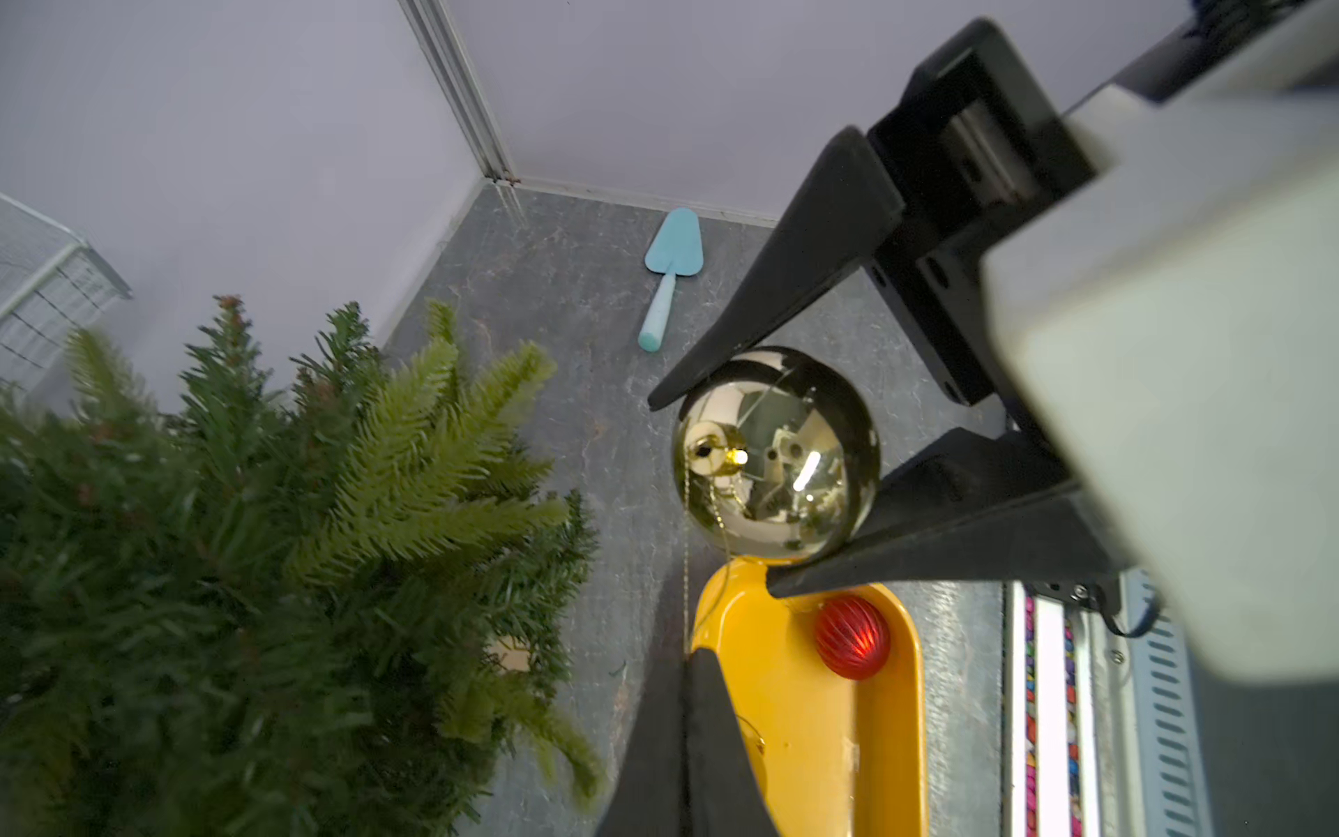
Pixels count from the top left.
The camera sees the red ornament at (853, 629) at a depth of 369 millimeters.
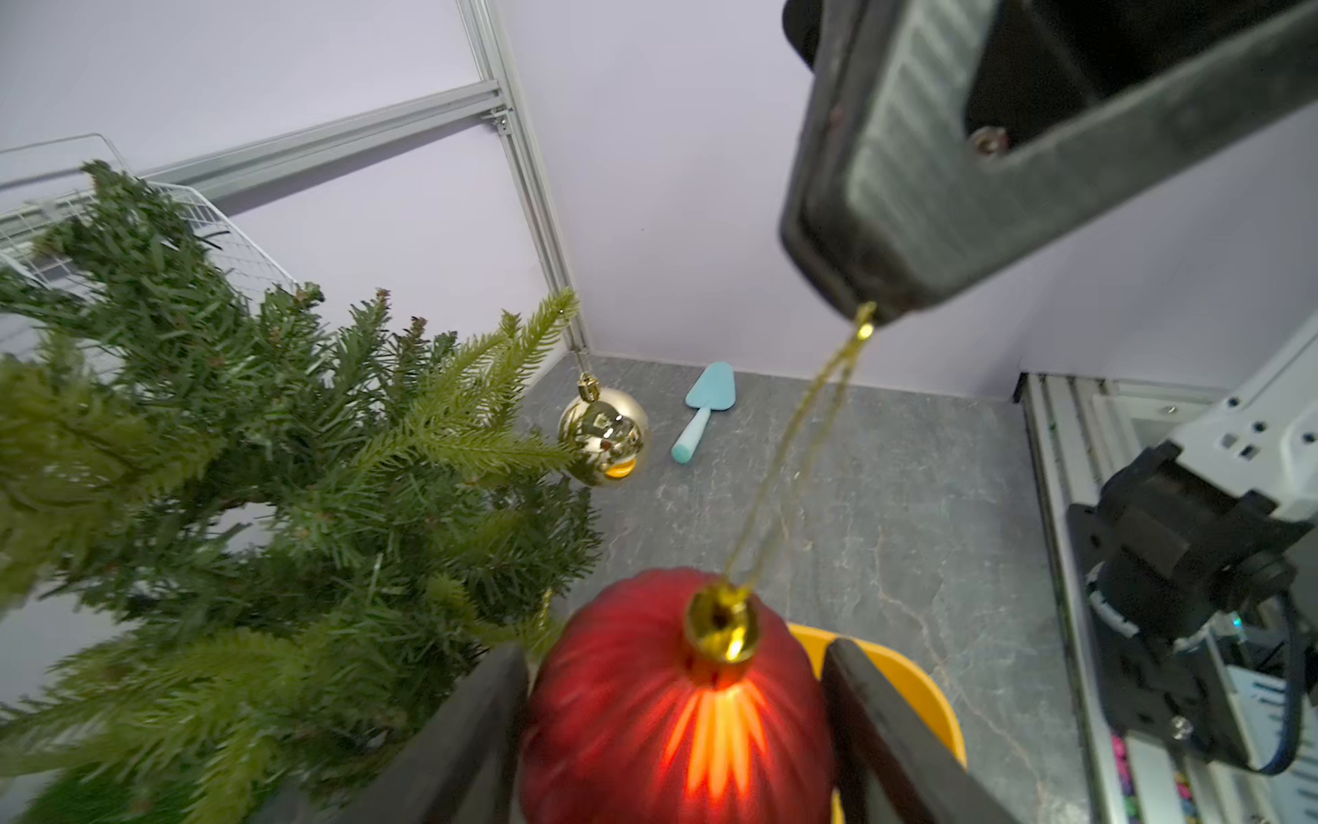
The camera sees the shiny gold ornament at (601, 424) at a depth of 274 millimeters.
